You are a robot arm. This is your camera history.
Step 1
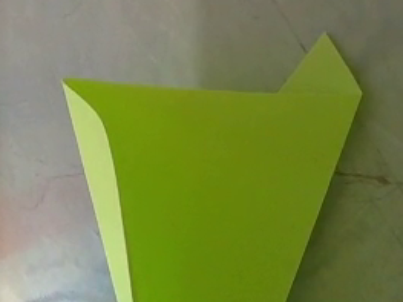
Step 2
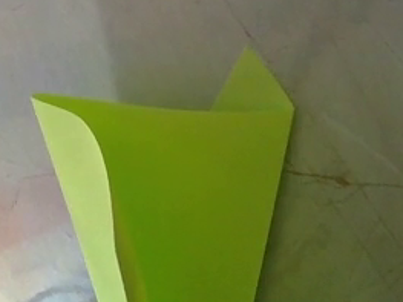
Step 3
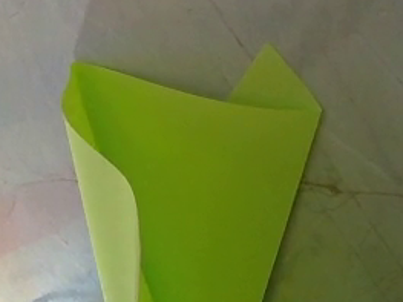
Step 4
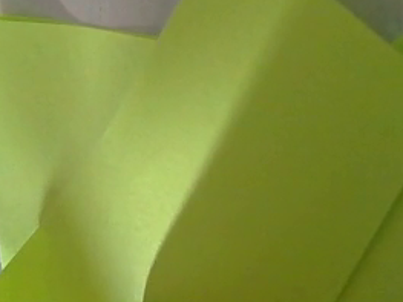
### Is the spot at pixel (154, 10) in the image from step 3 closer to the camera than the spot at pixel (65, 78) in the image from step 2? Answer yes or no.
Yes.

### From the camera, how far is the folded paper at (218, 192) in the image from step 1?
Approx. 11.0 cm.

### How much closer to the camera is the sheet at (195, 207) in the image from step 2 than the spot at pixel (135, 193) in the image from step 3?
2.3 cm.

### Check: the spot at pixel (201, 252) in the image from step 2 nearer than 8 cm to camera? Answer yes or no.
No.

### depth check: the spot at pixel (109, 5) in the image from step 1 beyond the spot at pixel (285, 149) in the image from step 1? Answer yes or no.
Yes.

